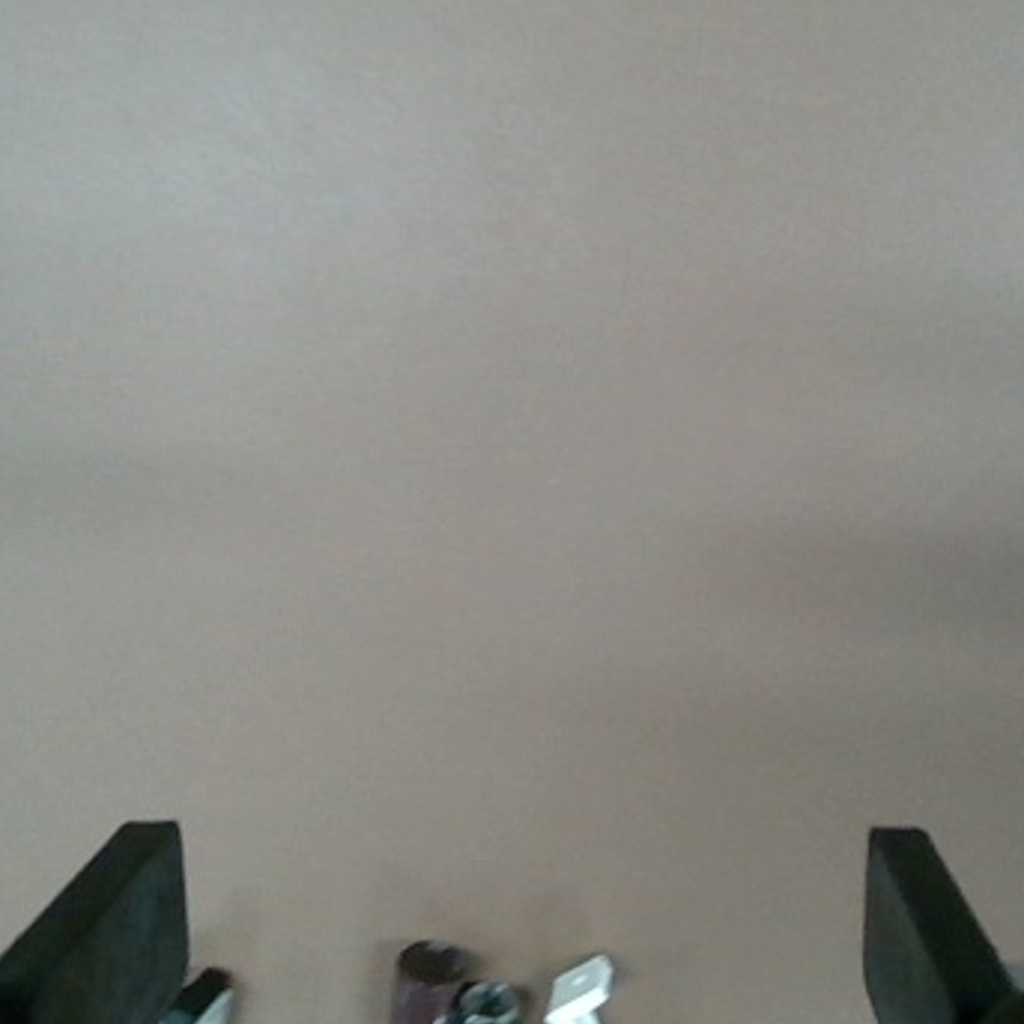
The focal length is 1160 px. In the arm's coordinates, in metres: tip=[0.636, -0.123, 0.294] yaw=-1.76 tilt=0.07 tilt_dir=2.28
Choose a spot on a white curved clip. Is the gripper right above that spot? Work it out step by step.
White curved clip: pixel (577, 992)
Spot straight below the gripper: (604, 504)
Error right in the image ≈ -0.015 m
Error up in the image ≈ -0.203 m
Image right, in the arm's axes = (cos(yaw), sin(yaw)) = (cos(-1.76), sin(-1.76)) = (-0.188, -0.982)
Image up, in the arm's axes = (-sin(yaw), cos(yaw)) = (0.982, -0.188)
Move = error right × image right + error up × image up = -0.015 × (-0.188, -0.982) + (-0.203) × (0.982, -0.188) = (-0.197, 0.053) m
Target = tip + move = (0.636, -0.123) + (-0.197, 0.053) = (0.439, -0.070) m
Distance to move = √((-0.197)² + 0.053²) = 0.204 m
Lined up (within 0.02 m)? 0.204 ≥ 0.02, so no
